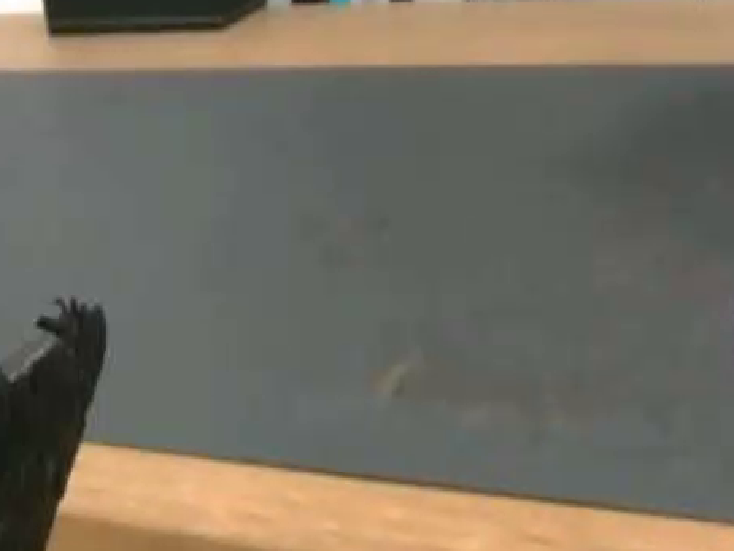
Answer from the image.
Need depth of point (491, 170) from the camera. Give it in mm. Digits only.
433
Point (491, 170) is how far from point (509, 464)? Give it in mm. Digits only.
207
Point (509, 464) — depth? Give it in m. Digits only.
0.247
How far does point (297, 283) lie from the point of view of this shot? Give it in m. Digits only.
0.349
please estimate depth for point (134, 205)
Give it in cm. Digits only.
43.2
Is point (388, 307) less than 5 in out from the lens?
nope
